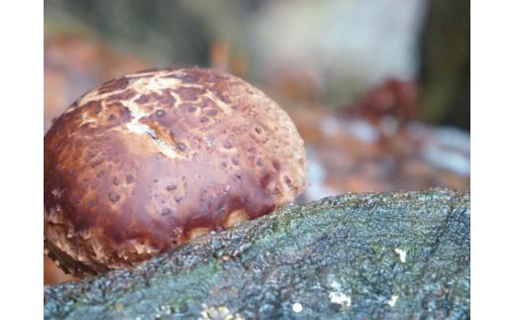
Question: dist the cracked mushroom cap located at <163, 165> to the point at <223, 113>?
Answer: 0.019 m.

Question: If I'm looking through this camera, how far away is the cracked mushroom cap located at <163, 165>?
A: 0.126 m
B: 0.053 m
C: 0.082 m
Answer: A

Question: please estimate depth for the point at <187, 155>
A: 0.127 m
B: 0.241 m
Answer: A

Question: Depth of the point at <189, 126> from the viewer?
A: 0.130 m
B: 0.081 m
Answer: A

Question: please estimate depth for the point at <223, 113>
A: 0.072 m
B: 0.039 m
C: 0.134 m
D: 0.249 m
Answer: C

